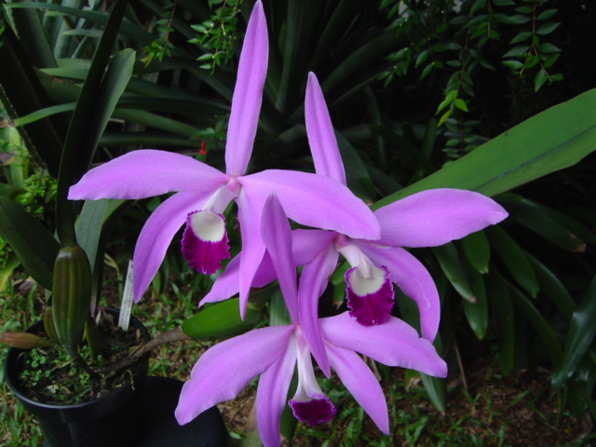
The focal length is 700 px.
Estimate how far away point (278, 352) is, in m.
0.385
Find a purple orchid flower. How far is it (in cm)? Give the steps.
Position in the image: (383, 251)
Opposite edges: (232, 260), (500, 221)
Span in pixels = sqrt((500 - 232)^2 + (260 - 221)^2) = 271 px
Physical span ≈ 13.7 cm
Depth = focal length * physical span / span in pixels = 700 * 13.7 / 271 = 35.4 cm
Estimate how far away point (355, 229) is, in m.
0.321
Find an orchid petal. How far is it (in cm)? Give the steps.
Position in the image: (146, 177)
Opposite edges: (72, 186), (226, 175)
Span in pixels = sqrt((226 - 72)^2 + (186 - 175)^2) = 154 px
Physical span ≈ 7.6 cm
Depth = focal length * physical span / span in pixels = 700 * 7.6 / 154 = 34.5 cm
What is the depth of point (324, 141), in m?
0.361
